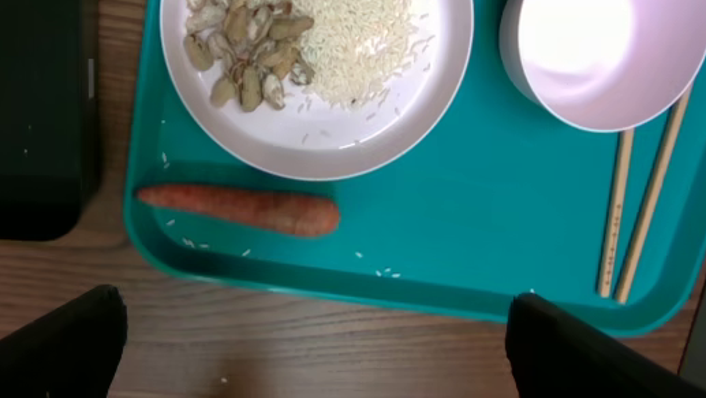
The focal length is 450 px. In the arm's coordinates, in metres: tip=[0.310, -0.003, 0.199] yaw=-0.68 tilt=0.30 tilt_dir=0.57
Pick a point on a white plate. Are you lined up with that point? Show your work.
White plate: at (358, 138)
Spot straight below the gripper: (288, 153)
Error right in the picture ≈ 0.047 m
Error up in the picture ≈ 0.009 m
Picture right, in the arm's axes = (cos(yaw), sin(yaw)) = (cos(-0.68), sin(-0.68)) = (0.778, -0.629)
Picture up, in the arm's axes = (-sin(yaw), cos(yaw)) = (0.629, 0.778)
Move = error right * picture right + error up * picture up = 0.047 * (0.778, -0.629) + 0.009 * (0.629, 0.778) = (0.042, -0.023) m
New position = tip + move = (0.310, -0.003) + (0.042, -0.023) = (0.352, -0.026) m
Distance to move = sqrt(0.042^2 + (-0.023)^2) = 0.048 m
Lined up (within 0.02 m)? 0.048 >= 0.02, so no
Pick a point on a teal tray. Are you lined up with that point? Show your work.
Teal tray: at (482, 226)
Spot straight below the gripper: (288, 153)
Error right in the picture ≈ 0.141 m
Error up in the picture ≈ -0.056 m
Picture right, in the arm's axes = (cos(yaw), sin(yaw)) = (cos(-0.68), sin(-0.68)) = (0.778, -0.629)
Picture up, in the arm's axes = (-sin(yaw), cos(yaw)) = (0.629, 0.778)
Move = error right * picture right + error up * picture up = 0.141 * (0.778, -0.629) + (-0.056) * (0.629, 0.778) = (0.074, -0.132) m
New position = tip + move = (0.310, -0.003) + (0.074, -0.132) = (0.384, -0.135) m
Distance to move = sqrt(0.074^2 + (-0.132)^2) = 0.151 m
Lined up (within 0.02 m)? 0.151 >= 0.02, so no
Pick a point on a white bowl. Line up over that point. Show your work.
White bowl: at (609, 14)
Spot straight below the gripper: (288, 153)
Error right in the picture ≈ 0.212 m
Error up in the picture ≈ 0.091 m
Picture right, in the arm's axes = (cos(yaw), sin(yaw)) = (cos(-0.68), sin(-0.68)) = (0.778, -0.629)
Picture up, in the arm's axes = (-sin(yaw), cos(yaw)) = (0.629, 0.778)
Move = error right * picture right + error up * picture up = 0.212 * (0.778, -0.629) + 0.091 * (0.629, 0.778) = (0.222, -0.063) m
New position = tip + move = (0.310, -0.003) + (0.222, -0.063) = (0.532, -0.066) m
Distance to move = sqrt(0.222^2 + (-0.063)^2) = 0.231 m
Lined up to begin with (within 0.02 m)? 0.231 >= 0.02, so no
